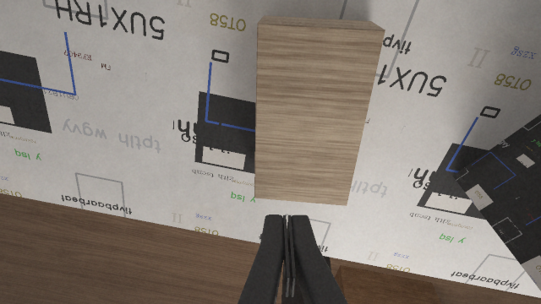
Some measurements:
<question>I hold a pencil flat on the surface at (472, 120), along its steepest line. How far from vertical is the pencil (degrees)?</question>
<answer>90°</answer>
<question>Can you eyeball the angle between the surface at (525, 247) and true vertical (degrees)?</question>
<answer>0°</answer>
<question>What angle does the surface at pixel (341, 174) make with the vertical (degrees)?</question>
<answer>90°</answer>
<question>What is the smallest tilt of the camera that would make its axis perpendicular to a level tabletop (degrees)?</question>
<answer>31°</answer>
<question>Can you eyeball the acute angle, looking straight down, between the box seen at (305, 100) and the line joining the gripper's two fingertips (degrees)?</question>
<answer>88°</answer>
